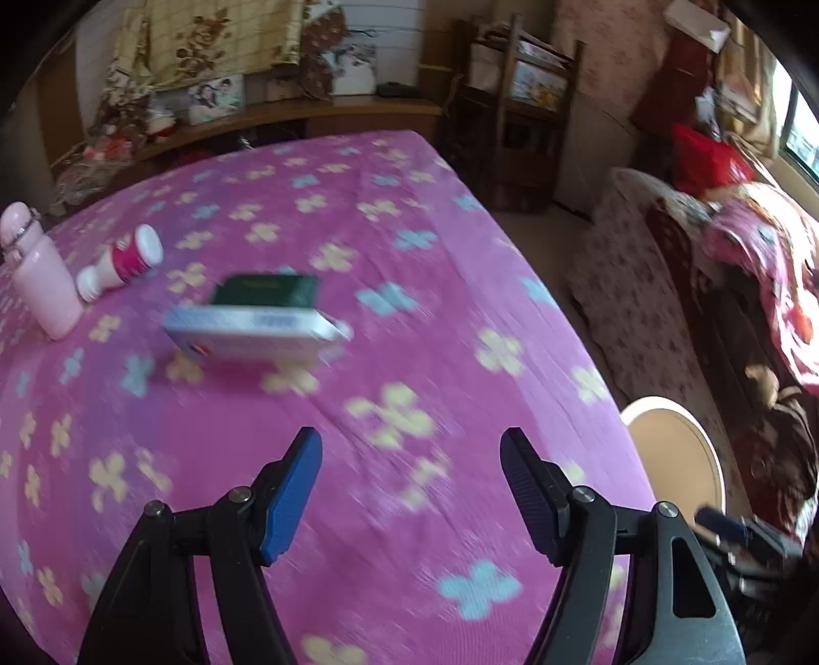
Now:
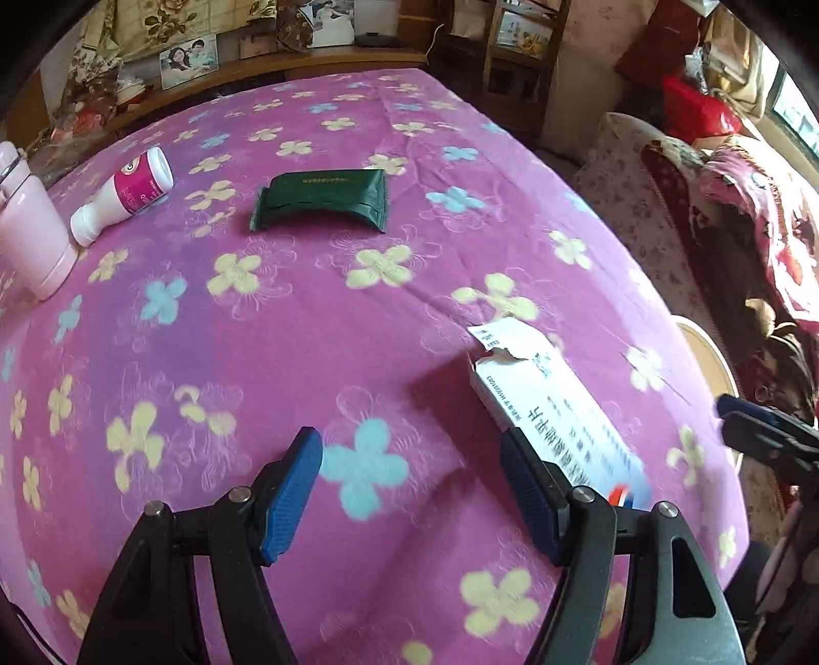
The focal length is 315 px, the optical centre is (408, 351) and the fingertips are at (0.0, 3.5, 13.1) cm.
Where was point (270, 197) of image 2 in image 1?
[220, 296]
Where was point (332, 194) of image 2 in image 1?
[264, 300]
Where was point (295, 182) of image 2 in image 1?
[240, 284]
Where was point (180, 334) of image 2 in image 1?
[145, 407]
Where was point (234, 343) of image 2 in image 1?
[177, 424]
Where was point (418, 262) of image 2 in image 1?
[326, 370]
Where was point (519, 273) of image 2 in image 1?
[425, 385]
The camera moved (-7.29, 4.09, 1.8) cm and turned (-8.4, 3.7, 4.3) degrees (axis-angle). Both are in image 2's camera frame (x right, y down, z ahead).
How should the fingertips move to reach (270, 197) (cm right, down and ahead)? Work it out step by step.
Match in image 1: (220, 296)
Lens distortion: too large to triangulate
Depth by eye ~ 17.2 cm
Right of the camera ~ -8.9 cm
Down from the camera ~ -10.0 cm
From the fingertips = (right, down, depth) - fingertips = (-8.9, -10.0, 17.2) - (0.0, 3.5, 13.1) = (-8.9, -13.5, 4.1) cm
Would closing now pinch that exact spot? no
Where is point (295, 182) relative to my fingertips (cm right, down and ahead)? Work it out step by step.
Match in image 1: (240, 284)
Lens distortion: too large to triangulate
Depth by eye ~ 17.6 cm
Right of the camera ~ -7.4 cm
Down from the camera ~ -11.1 cm
From the fingertips = (right, down, depth) - fingertips = (-7.4, -11.1, 17.6) - (0.0, 3.5, 13.1) = (-7.4, -14.6, 4.5) cm
Would closing now pinch that exact spot? no
